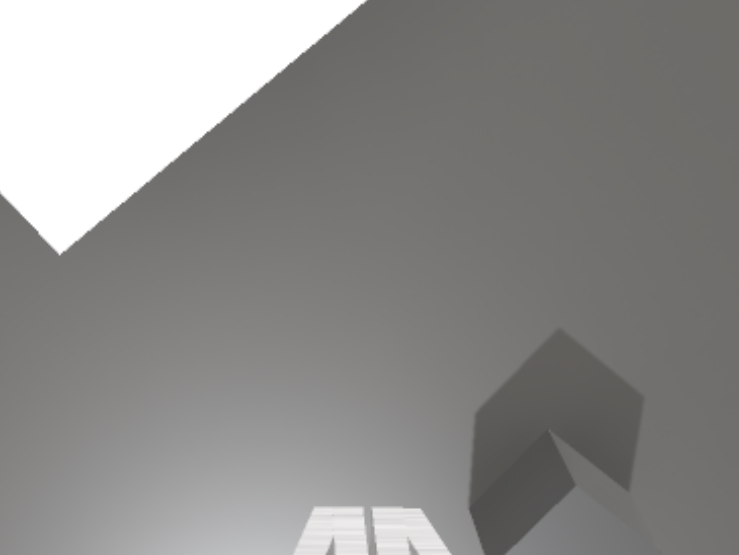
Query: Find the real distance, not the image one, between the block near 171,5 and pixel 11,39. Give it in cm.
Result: roughly 2 cm
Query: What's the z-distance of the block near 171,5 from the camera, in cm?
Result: roughly 20 cm
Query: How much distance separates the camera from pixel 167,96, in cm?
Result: roughly 20 cm
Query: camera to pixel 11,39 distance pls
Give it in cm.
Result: roughly 19 cm
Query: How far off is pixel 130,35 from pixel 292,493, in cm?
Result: roughly 12 cm
